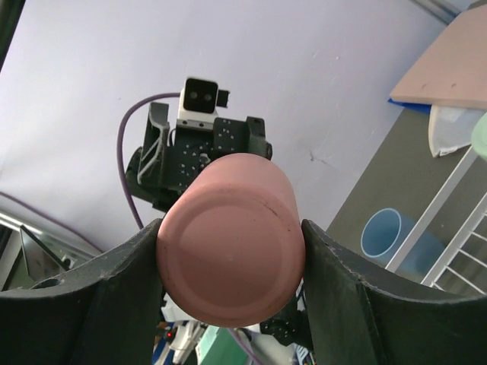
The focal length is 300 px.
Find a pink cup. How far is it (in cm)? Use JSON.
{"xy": [230, 241], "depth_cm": 11.9}
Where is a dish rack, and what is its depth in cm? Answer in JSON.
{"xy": [459, 271], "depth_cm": 40.5}
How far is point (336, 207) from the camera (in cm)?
87.2
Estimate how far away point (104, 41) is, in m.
0.733
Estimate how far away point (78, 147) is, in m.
0.798
